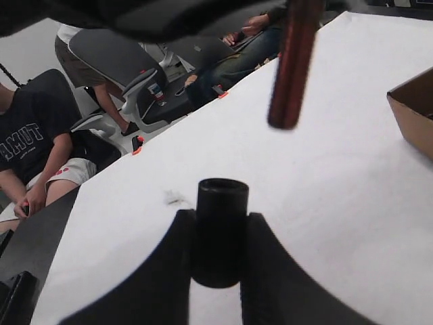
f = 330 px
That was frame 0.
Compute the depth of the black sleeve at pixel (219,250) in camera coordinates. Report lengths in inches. 4.5
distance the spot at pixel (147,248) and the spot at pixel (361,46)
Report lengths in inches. 14.8
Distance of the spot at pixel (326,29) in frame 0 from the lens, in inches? 22.4
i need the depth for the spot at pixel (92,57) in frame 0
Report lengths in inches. 72.8
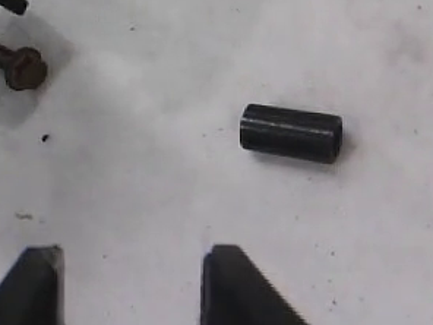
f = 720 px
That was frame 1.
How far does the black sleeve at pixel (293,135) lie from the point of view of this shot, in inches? 10.3
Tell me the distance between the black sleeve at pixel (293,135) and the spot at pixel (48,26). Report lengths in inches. 5.0
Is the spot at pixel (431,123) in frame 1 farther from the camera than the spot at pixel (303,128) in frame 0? no
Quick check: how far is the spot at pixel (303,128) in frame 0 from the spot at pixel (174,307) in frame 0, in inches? 13.1
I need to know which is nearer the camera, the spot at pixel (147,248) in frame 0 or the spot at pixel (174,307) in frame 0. spot at pixel (174,307) in frame 0
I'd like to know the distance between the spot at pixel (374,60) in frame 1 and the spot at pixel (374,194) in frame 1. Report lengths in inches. 1.9
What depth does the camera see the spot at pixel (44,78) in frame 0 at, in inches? 65.9
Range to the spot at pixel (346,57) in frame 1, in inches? 10.8
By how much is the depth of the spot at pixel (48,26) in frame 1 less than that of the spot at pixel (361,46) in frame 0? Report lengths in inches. 5.2
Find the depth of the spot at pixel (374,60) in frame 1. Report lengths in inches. 10.7
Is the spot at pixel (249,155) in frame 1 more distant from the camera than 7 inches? yes
